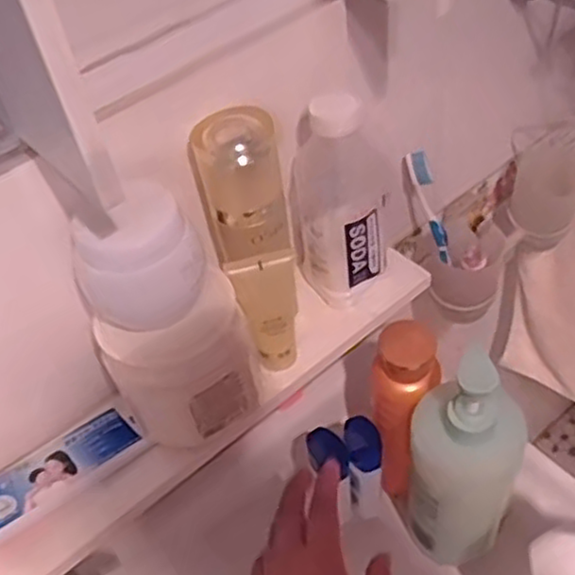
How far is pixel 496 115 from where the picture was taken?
0.708 metres

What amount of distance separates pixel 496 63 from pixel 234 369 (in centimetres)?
40.4

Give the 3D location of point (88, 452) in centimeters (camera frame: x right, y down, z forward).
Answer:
(-13.3, 11.0, 48.0)

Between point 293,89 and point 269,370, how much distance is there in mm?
197

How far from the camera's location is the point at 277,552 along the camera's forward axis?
491 mm

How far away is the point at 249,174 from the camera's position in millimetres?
441

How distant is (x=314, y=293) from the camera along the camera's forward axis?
562 millimetres

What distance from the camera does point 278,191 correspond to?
0.456 meters

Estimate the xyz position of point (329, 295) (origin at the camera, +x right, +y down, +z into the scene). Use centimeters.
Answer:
(3.2, 0.6, 54.6)

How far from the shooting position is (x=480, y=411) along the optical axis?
513 mm

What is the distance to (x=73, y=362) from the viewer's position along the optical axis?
504 mm

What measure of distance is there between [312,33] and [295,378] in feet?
0.773

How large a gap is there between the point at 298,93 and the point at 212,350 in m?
0.193

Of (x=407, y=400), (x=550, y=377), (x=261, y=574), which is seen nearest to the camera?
(x=261, y=574)

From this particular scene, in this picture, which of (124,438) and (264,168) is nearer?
(264,168)

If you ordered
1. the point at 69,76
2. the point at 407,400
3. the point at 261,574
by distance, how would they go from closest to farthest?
the point at 69,76 < the point at 261,574 < the point at 407,400

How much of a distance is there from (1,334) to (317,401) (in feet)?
1.047

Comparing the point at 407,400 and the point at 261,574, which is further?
the point at 407,400

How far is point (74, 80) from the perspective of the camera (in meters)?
0.281

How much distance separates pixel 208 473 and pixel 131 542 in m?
0.090

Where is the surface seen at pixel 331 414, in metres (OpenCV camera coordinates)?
(0.044, 0.127, 0.712)

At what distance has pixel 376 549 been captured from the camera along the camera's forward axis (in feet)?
2.209

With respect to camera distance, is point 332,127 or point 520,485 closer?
point 332,127
